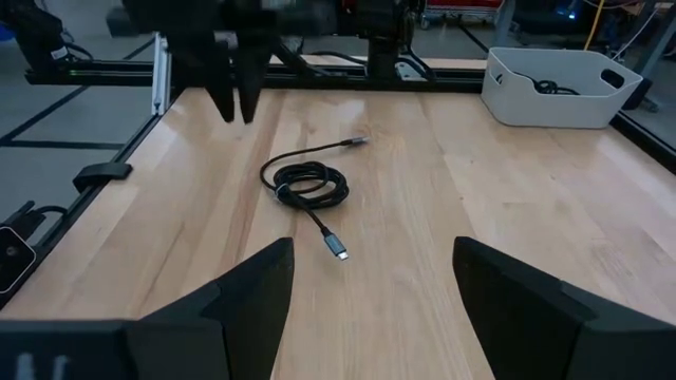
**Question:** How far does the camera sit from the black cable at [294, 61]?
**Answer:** 58.9 cm

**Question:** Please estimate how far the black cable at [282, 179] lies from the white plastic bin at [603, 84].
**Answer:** 54.3 cm

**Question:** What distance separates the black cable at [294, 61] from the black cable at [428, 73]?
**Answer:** 24.2 cm

